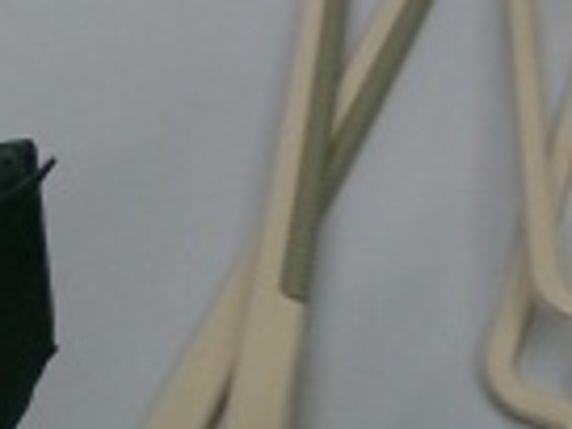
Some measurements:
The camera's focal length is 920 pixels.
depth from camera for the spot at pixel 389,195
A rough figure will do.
~22cm
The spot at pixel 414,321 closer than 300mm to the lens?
yes
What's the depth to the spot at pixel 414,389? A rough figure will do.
~19cm
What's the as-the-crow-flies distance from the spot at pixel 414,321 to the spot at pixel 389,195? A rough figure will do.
~3cm
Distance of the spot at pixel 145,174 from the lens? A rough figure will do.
~22cm
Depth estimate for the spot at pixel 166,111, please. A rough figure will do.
~23cm
